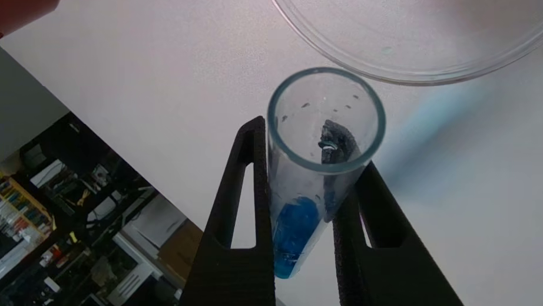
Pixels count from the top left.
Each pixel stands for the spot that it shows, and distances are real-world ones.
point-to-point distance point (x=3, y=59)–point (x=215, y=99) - 52 centimetres
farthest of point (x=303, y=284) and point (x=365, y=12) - point (x=303, y=284)
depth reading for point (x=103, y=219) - 200 centimetres
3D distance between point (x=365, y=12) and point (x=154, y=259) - 268 centimetres
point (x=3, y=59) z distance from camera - 59 centimetres
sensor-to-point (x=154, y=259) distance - 257 centimetres
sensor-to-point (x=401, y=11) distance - 14 centimetres
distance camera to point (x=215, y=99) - 26 centimetres
